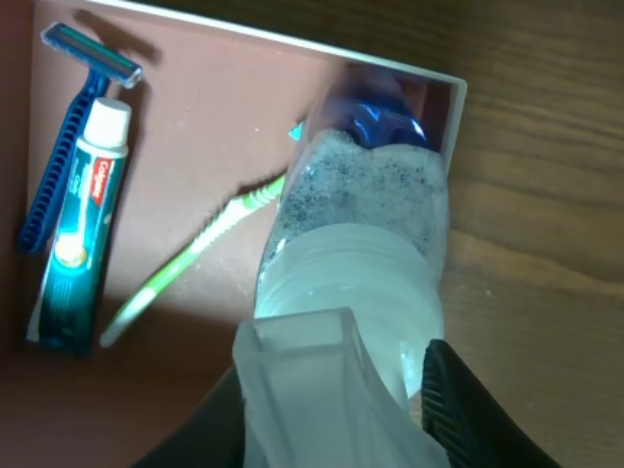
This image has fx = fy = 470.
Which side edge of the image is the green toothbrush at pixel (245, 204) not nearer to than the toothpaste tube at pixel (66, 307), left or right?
left
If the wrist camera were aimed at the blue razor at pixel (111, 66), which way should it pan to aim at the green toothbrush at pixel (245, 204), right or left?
right
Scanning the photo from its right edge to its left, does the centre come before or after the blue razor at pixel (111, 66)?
before
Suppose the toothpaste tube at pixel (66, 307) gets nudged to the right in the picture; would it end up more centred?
yes
